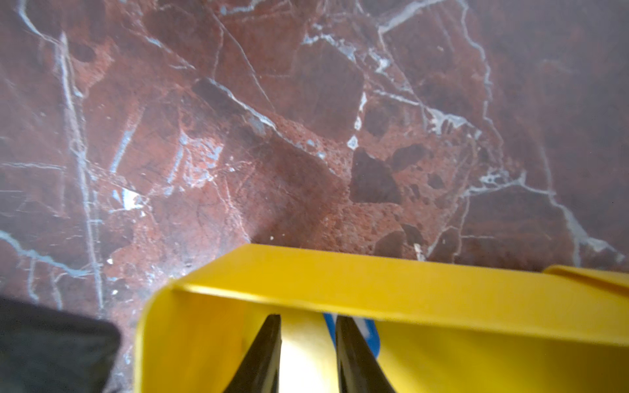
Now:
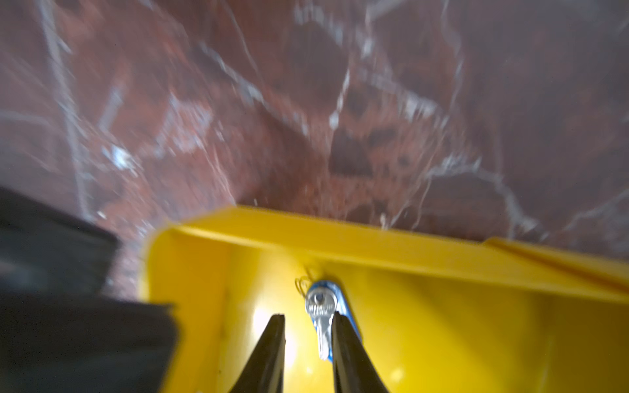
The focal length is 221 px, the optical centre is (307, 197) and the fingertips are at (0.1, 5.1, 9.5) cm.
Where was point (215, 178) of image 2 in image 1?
[227, 214]
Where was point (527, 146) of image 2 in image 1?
[581, 153]
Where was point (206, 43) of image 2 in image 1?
[214, 77]
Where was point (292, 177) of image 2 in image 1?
[310, 207]
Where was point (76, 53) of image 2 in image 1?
[89, 100]
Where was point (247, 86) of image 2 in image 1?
[257, 116]
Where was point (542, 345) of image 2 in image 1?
out of view
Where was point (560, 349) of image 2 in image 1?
out of view
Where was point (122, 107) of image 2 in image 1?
[132, 148]
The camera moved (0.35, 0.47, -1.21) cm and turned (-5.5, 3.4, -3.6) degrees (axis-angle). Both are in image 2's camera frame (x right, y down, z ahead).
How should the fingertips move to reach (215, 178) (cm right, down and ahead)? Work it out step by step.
In image 1: (227, 214)
Lens distortion: small
With the camera's turn undone = (227, 214) rotated by (5.5, -3.4, 3.6) degrees = (212, 187)
Parallax in y = 187 − 178 = 9 px, too small to triangulate
Estimated depth ≈ 12.5 cm
Right of the camera = (x − centre x) × depth / focal length = (215 − 307) × 12.5 / 221 = -5.2 cm
Down from the camera = (y − centre y) × depth / focal length = (178 − 197) × 12.5 / 221 = -1.1 cm
Offset = (right, down, depth) − fingertips = (-5.2, -1.1, 12.5) − (0.1, 5.1, 9.5) = (-5.3, -6.2, 3.0) cm
Would closing now pinch that exact spot? no
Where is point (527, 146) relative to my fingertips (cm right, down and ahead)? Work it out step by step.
In image 1: (581, 153)
Lens distortion: small
With the camera's turn undone = (581, 153) rotated by (5.5, -3.4, 3.6) degrees = (557, 151)
Parallax in x = 557 − 527 = 30 px
Pixels from centre = 557 − 307 = 250 px
Depth = (focal length × move right − pixels from centre × move ahead) / parallax = (221 × 0.35 − 250 × (-1.21)) / 30 = (77.35 − (-302.5)) / 30 = 379.85 / 30 = 12.7 cm
Right of the camera ≈ 12.7 cm
Down from the camera ≈ -2.7 cm
Offset = (right, down, depth) − fingertips = (12.7, -2.7, 12.7) − (0.1, 5.1, 9.5) = (12.6, -7.8, 3.2) cm
Would closing now pinch that exact spot? no
